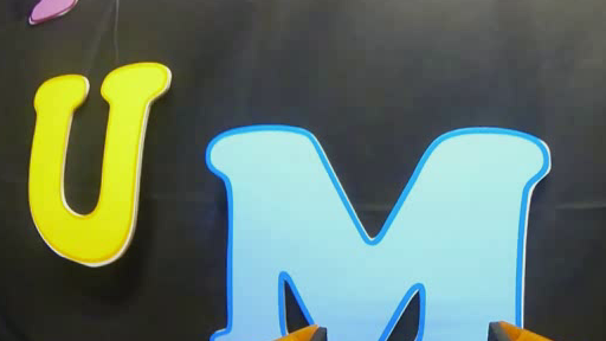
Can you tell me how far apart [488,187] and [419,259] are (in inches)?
3.84

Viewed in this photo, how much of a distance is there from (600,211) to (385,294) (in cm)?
23.1

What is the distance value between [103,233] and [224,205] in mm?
191

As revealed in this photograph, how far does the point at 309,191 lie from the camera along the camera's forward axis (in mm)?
357

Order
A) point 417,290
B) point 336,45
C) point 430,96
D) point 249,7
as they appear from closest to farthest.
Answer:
point 417,290, point 430,96, point 336,45, point 249,7

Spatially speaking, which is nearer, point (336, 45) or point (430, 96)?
point (430, 96)

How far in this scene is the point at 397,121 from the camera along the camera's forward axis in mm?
350

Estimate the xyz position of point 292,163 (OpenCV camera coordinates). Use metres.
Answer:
(-0.010, -0.007, 0.365)

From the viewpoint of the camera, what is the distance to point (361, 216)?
34.1 cm

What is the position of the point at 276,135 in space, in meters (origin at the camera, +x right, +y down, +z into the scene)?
(-0.027, -0.038, 0.373)

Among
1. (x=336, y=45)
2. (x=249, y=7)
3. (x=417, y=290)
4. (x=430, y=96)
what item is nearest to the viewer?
(x=417, y=290)

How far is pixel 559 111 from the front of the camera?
0.302 meters

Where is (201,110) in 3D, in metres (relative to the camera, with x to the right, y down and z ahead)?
(-0.119, -0.075, 0.420)

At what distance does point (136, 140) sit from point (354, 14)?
1.006ft

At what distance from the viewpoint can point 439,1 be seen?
1.175ft

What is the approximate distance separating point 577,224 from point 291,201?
27.8cm

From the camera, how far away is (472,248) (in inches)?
12.10

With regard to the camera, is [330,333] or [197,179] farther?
[197,179]

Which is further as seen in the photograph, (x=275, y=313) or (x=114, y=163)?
(x=114, y=163)

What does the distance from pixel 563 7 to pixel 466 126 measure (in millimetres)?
209

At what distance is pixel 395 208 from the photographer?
330mm

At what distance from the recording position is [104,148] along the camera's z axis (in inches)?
17.80

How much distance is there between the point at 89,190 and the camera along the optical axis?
0.456 meters
